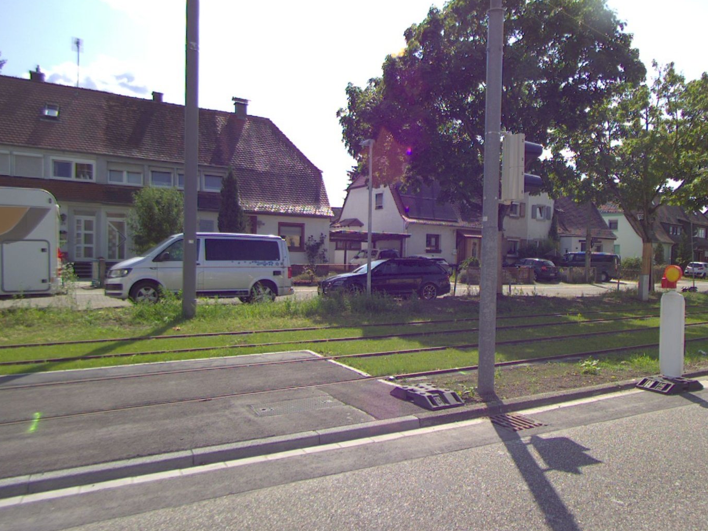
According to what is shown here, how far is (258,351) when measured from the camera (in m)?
8.09

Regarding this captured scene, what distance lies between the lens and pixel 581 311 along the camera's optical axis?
48.3 ft

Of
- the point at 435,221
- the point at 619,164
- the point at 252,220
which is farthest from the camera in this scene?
the point at 435,221

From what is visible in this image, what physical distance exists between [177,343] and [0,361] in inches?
94.1

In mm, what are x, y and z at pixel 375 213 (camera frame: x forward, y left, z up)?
(35367, -1522, 3474)

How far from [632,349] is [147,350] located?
8.04 meters

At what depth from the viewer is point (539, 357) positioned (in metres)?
8.10

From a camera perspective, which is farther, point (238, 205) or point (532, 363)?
point (238, 205)

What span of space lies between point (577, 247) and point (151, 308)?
3561 centimetres

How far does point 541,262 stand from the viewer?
31.6 meters

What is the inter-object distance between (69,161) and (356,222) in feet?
59.2

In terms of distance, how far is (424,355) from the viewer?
8070 mm

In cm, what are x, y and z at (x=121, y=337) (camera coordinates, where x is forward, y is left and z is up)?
(934, 401, -121)

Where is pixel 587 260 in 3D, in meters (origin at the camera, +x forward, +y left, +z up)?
(33.23, -15.83, 0.31)

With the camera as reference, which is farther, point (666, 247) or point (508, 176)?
point (666, 247)

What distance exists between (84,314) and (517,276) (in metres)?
25.1

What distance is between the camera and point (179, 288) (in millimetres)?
11564

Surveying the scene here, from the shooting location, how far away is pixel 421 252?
33.4 meters

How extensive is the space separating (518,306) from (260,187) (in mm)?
18138

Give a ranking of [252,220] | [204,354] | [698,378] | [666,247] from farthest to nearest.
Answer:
1. [666,247]
2. [252,220]
3. [204,354]
4. [698,378]

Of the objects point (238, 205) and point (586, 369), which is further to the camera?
point (238, 205)

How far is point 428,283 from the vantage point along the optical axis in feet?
56.5

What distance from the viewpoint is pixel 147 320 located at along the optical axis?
1107 centimetres
